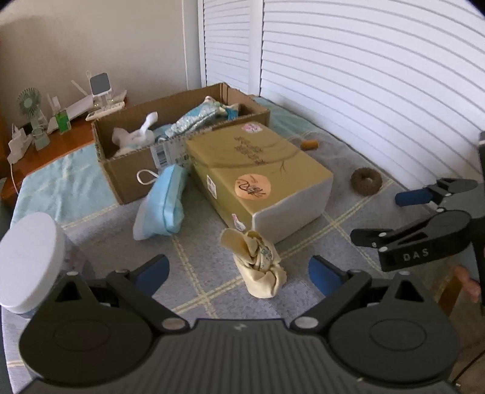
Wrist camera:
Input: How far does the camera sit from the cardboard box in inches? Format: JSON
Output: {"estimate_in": 9}
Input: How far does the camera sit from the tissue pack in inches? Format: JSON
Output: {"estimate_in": 7}
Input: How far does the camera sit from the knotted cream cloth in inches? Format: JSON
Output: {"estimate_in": 7}
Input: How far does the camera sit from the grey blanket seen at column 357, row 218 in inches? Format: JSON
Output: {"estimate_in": 9}
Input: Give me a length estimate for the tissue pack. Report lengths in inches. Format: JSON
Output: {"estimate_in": 6}
